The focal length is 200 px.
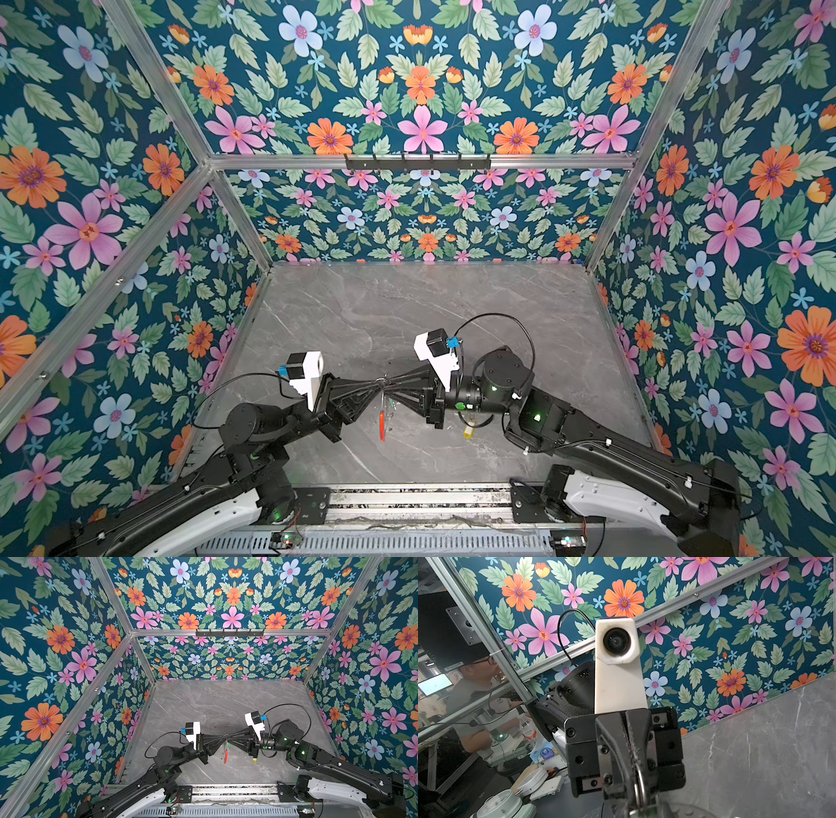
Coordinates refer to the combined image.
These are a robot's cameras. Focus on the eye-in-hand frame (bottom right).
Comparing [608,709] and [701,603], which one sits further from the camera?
[701,603]

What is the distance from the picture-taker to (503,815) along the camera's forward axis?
2.034 feet

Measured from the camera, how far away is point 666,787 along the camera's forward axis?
6.63 inches

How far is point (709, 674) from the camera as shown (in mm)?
688

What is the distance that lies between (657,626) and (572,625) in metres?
0.258

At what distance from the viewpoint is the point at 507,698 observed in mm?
790

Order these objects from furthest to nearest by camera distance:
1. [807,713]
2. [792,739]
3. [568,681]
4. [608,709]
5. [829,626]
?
[829,626] → [807,713] → [792,739] → [568,681] → [608,709]

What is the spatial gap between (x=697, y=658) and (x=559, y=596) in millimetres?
460

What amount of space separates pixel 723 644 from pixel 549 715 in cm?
56.5

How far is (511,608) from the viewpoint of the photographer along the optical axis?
613 millimetres

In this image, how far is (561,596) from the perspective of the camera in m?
0.604

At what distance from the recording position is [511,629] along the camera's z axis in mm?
631

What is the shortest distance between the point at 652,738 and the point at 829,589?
80.9 centimetres

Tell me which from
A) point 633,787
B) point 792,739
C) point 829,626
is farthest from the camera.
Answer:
point 829,626

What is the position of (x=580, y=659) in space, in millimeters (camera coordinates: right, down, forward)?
(-144, -82, 665)

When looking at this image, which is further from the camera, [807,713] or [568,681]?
[807,713]

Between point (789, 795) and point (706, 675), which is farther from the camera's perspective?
point (706, 675)

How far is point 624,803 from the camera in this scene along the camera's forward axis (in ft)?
0.295

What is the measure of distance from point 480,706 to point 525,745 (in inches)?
20.27

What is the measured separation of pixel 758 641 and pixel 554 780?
0.836 metres

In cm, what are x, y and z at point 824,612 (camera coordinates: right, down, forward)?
(64.0, -22.7, 61.7)

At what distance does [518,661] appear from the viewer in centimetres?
66.1

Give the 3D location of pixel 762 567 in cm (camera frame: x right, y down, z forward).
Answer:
(38.2, -31.6, 55.5)
